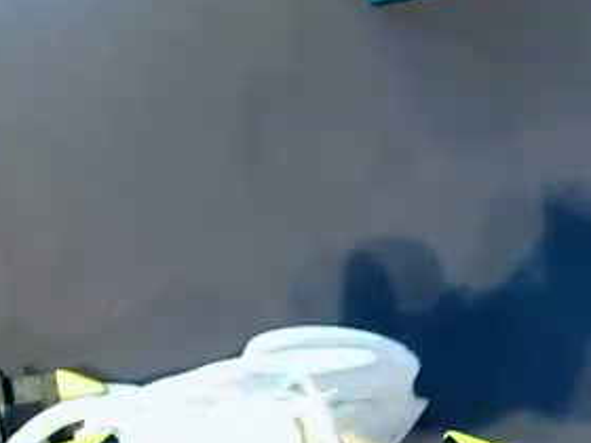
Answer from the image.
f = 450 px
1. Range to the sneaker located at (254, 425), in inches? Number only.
8.6
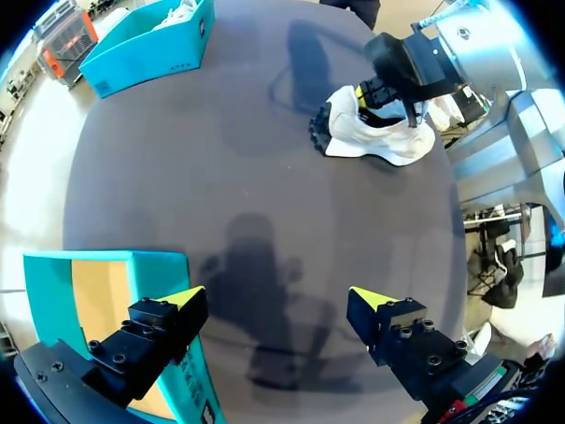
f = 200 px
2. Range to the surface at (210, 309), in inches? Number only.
9.9
